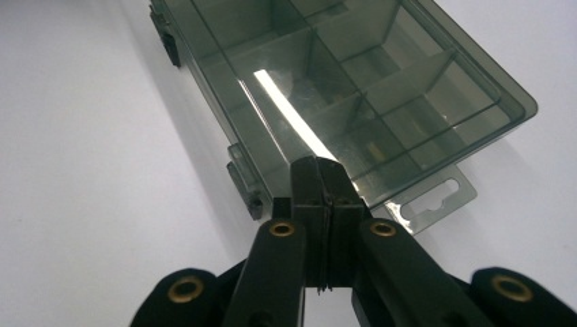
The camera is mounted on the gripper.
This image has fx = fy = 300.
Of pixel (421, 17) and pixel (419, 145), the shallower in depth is pixel (419, 145).
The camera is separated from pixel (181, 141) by eighteen centimetres.
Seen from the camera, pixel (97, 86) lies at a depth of nineteen centimetres.
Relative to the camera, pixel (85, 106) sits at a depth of nineteen centimetres.
